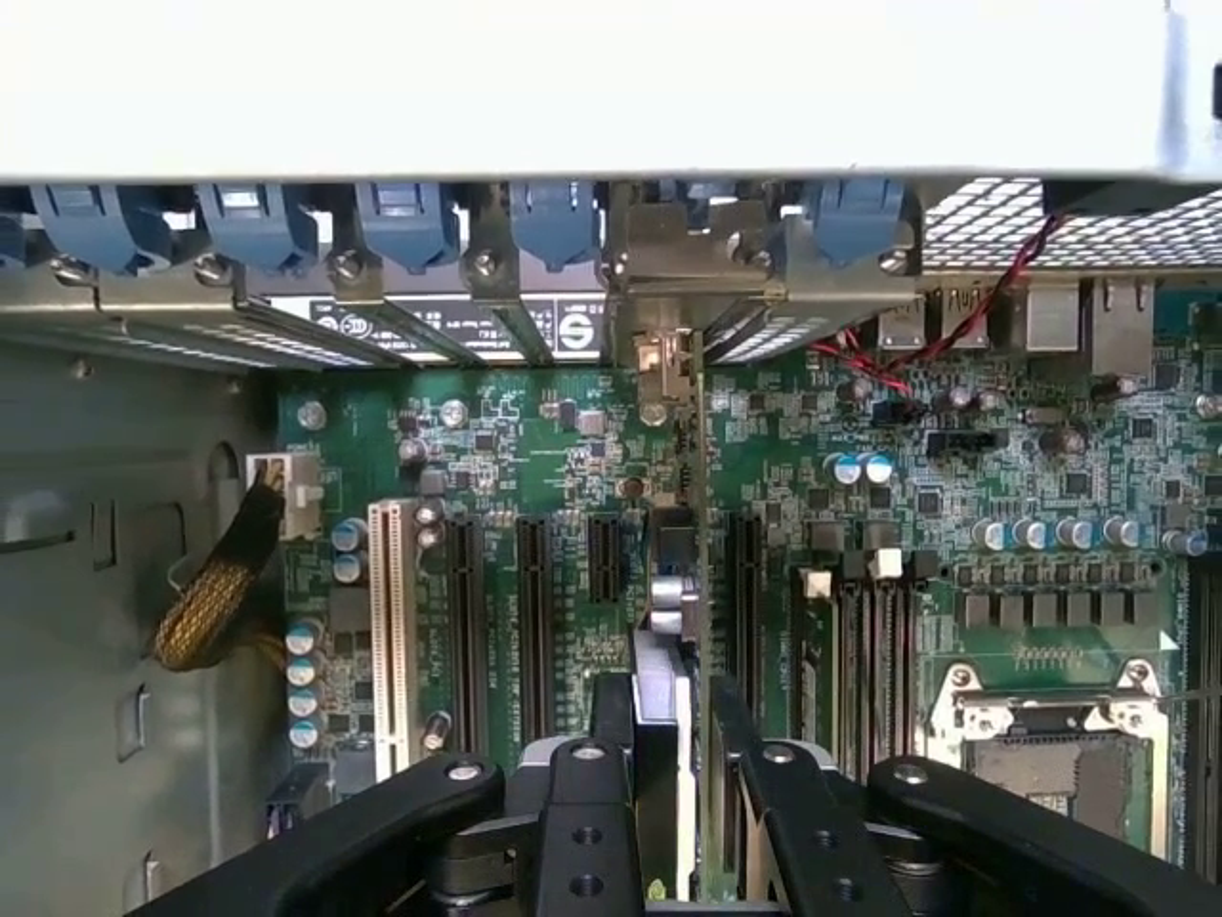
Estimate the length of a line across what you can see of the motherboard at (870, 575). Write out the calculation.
Real size ≈ 27.7 cm
Edges: (285, 575), (1200, 575)
Apparent size = 1200 − 285 = 915 px
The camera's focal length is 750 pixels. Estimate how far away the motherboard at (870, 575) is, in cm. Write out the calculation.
Distance = focal length × real size / apparent size = 750 × 27.7 / 915 = 22.7 cm
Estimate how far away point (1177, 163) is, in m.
0.073
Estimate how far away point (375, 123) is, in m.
0.070
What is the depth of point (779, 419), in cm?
22.3
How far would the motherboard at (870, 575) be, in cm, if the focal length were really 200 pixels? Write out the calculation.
Distance = focal length × real size / apparent size = 200 × 27.7 / 915 = 6.1 cm
